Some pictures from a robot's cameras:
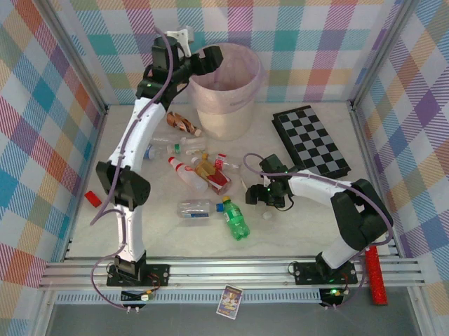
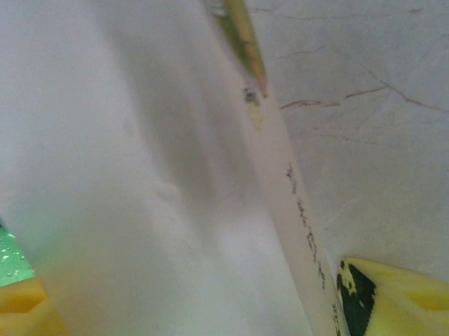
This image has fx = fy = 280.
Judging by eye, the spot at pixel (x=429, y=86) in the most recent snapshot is 68 mm from the camera.
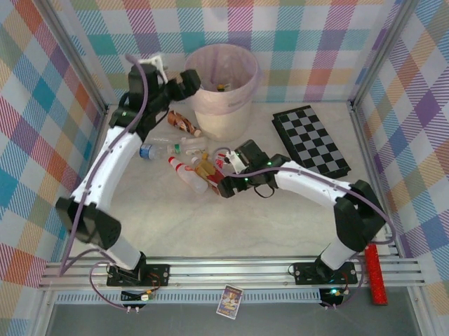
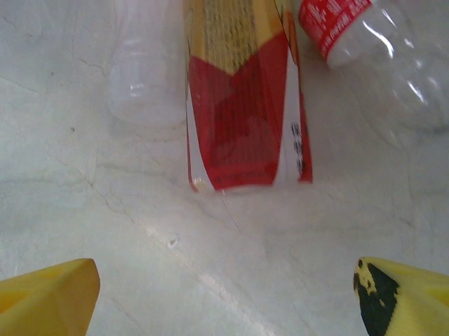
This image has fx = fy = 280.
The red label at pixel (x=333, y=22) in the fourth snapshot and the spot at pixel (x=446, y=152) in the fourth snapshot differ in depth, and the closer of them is the red label at pixel (x=333, y=22) in the fourth snapshot.
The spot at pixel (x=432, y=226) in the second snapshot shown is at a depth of 78 mm.
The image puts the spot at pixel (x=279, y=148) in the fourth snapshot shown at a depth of 127 mm.
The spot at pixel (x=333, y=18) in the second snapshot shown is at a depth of 70 mm.
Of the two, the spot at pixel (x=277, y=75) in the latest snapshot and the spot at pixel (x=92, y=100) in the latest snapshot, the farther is the spot at pixel (x=92, y=100) in the latest snapshot.
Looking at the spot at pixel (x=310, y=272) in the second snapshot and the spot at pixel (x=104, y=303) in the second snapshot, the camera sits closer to the spot at pixel (x=104, y=303) in the second snapshot.
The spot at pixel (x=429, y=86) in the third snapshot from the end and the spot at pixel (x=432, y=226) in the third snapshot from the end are 40 mm apart.
